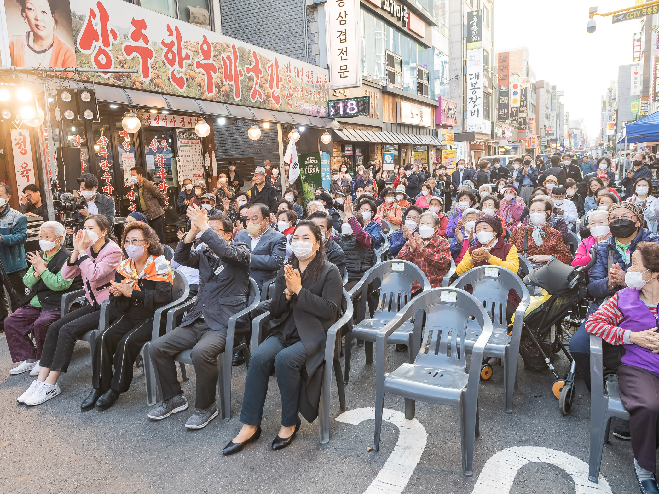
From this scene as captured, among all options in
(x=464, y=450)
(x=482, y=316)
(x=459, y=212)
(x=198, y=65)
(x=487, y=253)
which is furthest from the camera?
(x=198, y=65)

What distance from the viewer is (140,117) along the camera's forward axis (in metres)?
10.9

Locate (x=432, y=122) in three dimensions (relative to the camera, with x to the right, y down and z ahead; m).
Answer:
(6.72, -8.19, 30.92)

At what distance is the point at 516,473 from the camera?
125 inches

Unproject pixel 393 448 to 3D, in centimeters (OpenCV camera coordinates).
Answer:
(47, 149, 350)

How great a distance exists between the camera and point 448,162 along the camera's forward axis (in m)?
32.4

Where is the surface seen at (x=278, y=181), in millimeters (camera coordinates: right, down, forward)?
(-1589, -2025, 14400)

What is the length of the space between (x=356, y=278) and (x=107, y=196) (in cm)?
476

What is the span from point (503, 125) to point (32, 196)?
65.5 meters

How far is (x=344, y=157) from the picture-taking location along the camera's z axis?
19.9 metres

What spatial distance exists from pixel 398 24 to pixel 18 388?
24.4 meters

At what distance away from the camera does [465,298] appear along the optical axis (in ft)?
13.0

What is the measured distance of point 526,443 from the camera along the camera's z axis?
11.6ft

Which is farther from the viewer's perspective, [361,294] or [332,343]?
[361,294]

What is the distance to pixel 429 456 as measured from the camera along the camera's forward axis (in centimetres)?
340

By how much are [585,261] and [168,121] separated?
33.6 ft

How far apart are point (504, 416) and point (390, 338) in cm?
116

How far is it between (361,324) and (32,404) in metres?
3.22

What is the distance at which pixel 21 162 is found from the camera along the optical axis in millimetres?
8939

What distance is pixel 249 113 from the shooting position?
39.0 ft

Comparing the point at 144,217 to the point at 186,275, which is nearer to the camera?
the point at 186,275

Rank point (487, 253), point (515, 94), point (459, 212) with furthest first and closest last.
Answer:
point (515, 94) → point (459, 212) → point (487, 253)
